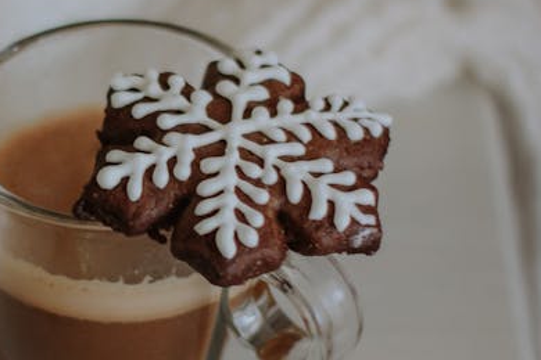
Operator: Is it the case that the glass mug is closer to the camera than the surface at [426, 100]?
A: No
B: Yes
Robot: B
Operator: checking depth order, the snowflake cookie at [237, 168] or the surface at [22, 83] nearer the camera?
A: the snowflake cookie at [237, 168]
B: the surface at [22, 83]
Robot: A
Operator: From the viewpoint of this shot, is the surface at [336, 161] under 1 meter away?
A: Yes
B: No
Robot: A
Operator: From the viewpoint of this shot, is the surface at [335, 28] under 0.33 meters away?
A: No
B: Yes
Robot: A
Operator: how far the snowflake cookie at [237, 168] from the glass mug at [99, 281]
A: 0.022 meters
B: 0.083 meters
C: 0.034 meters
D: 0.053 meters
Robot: D
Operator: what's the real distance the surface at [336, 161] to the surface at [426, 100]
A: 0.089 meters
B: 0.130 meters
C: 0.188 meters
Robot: C
